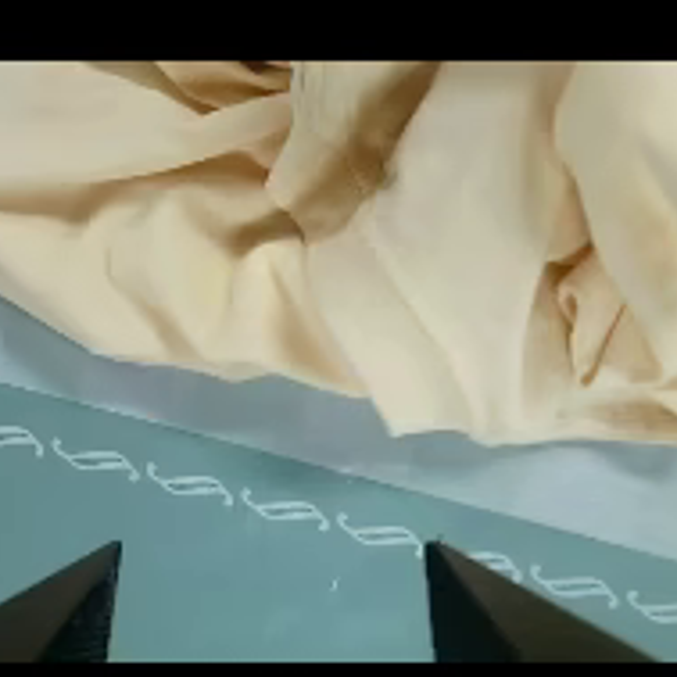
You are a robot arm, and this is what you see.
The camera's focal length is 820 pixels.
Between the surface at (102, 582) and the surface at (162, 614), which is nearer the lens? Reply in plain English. Between the surface at (162, 614) and the surface at (102, 582), the lens is nearest to the surface at (102, 582).
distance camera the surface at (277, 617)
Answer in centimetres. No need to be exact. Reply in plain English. From the viewpoint of this photo, the surface at (277, 617) is 30 cm away.
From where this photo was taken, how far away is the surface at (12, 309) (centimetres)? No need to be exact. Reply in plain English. Looking through the camera, the surface at (12, 309) is about 29 cm away.
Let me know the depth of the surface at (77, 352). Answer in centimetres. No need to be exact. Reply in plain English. The surface at (77, 352) sits 29 cm from the camera.
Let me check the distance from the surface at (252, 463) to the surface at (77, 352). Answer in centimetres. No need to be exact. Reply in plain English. The segment joining the surface at (252, 463) and the surface at (77, 352) has a length of 8 cm.
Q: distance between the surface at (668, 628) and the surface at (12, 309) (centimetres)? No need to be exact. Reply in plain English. The direct distance between the surface at (668, 628) and the surface at (12, 309) works out to 27 cm.
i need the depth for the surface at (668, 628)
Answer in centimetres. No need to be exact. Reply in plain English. From the look of it, the surface at (668, 628) is 31 cm from the camera.
